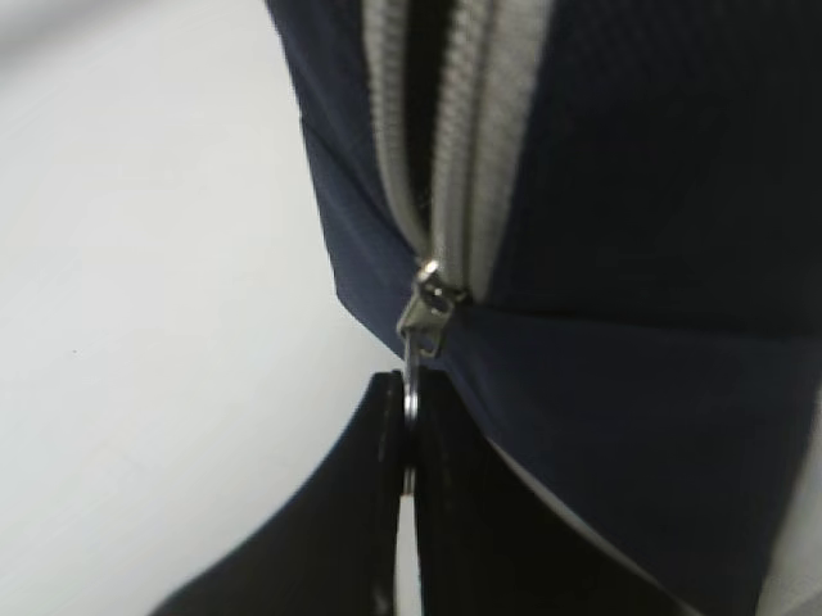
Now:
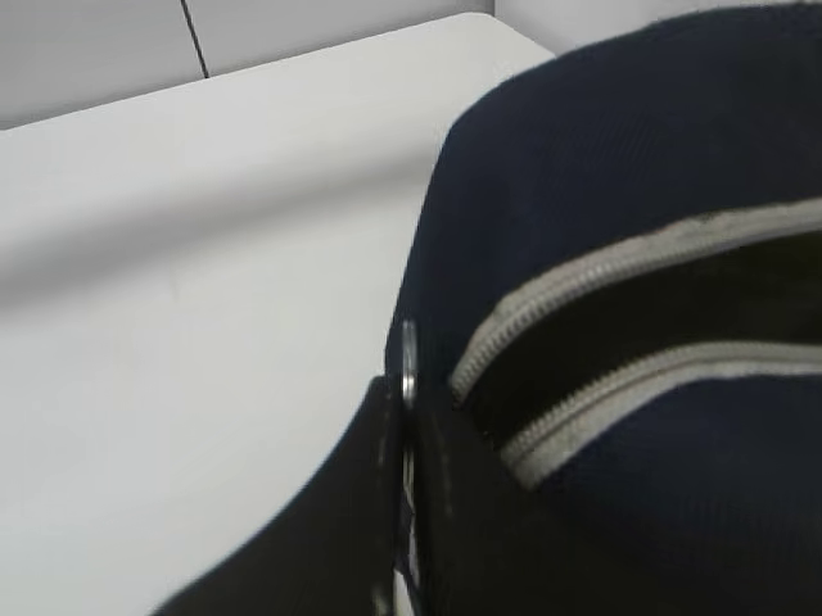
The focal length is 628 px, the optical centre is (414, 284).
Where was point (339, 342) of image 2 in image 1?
[209, 127]
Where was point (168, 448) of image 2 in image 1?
[20, 315]
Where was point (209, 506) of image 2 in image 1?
[107, 355]
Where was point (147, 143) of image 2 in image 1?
out of view
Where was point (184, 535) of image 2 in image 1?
[84, 400]
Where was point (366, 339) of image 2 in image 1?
[244, 113]
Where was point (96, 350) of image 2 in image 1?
out of view
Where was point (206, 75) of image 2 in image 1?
out of view
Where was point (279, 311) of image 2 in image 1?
[113, 122]
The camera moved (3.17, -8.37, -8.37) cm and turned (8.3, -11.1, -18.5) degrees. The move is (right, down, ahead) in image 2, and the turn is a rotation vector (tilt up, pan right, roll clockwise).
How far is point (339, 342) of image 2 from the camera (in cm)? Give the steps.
Same point in image 1: (209, 127)
Lens distortion: small
Without the rotation = (209, 127) rotated by (-8.3, 11.1, 18.5) degrees = (381, 189)
Parallax in y = 189 - 342 = -153 px
Pixels from centre = 189 - 284 = -95 px
Depth = (focal length × move down - pixels from centre × move ahead) / parallax = (628 × (-8.37) - (-95) × (-8.37)) / (-153) = (-5256.36 - 795.15) / (-153) = -6051.51 / (-153) = 39.6 cm
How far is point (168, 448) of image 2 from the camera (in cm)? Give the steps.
Same point in image 1: (20, 315)
Lens distortion: small
Without the rotation = (20, 315) rotated by (-8.3, 11.1, 18.5) degrees = (166, 301)
Parallax in y = 301 - 448 = -147 px
Pixels from centre = 301 - 284 = 17 px
Depth = (focal length × move down - pixels from centre × move ahead) / parallax = (628 × (-8.37) - 17 × (-8.37)) / (-147) = (-5256.36 - (-142.29)) / (-147) = -5114.07 / (-147) = 34.8 cm
